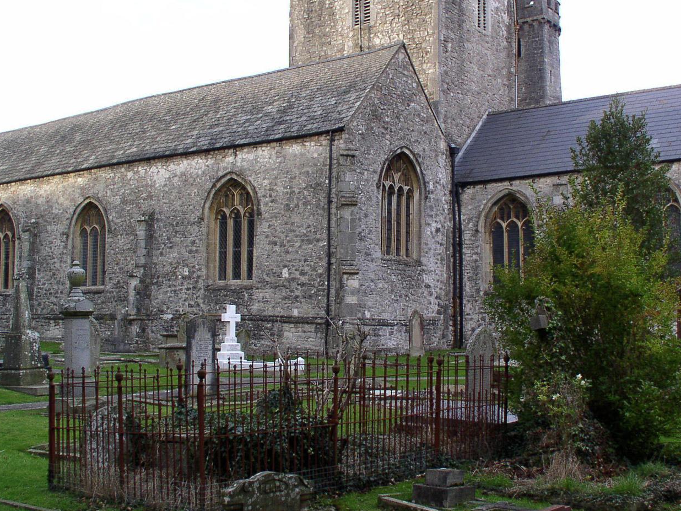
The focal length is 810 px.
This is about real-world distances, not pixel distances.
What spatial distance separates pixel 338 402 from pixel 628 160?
44.6 ft

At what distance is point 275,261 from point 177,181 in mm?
4682

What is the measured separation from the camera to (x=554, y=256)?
34.0ft

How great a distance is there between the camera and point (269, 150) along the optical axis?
76.7 ft

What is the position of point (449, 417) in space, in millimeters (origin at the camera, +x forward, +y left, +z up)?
(10408, -1404, -2069)

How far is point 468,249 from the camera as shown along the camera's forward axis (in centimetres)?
2676

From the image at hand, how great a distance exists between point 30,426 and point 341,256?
10668 millimetres

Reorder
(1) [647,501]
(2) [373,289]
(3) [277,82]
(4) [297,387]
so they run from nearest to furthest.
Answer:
(1) [647,501] < (4) [297,387] < (2) [373,289] < (3) [277,82]

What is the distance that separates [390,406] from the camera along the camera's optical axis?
1010cm

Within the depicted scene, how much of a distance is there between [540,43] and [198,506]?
30624 mm

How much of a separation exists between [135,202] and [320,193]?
24.3 ft

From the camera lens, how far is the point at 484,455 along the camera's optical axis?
1028 cm

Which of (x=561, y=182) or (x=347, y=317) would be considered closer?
(x=347, y=317)

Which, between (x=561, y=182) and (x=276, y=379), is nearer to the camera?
(x=276, y=379)

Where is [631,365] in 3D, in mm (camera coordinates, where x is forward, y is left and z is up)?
(9846, -3566, -1343)

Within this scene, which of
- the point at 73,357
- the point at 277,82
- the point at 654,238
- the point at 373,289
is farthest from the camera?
the point at 277,82

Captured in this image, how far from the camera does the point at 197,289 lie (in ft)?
80.8

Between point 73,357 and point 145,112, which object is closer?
point 73,357

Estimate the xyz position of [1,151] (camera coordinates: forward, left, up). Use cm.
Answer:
(3411, 1396, 431)

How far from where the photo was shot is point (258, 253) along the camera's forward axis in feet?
76.8

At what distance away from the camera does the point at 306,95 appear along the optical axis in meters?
24.6

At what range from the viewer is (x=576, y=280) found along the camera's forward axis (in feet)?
33.0

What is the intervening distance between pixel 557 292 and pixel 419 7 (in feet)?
74.4
